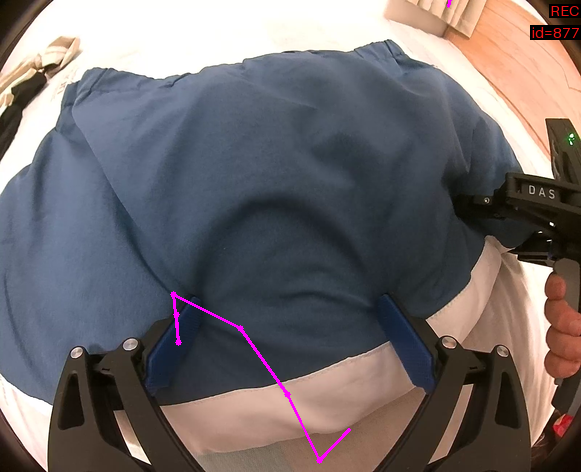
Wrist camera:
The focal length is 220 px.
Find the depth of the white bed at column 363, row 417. 9.7 cm
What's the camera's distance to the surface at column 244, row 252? 10.1 cm
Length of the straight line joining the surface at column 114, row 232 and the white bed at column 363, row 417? 18.2 cm
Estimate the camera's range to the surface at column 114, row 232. 10.1 cm
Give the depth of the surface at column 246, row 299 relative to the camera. 10.1 cm
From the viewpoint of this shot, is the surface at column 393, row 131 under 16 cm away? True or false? true
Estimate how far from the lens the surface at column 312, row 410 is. 9.3 cm
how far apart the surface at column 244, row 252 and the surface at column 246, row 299 2.2 cm
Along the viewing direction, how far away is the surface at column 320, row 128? 10.4 cm
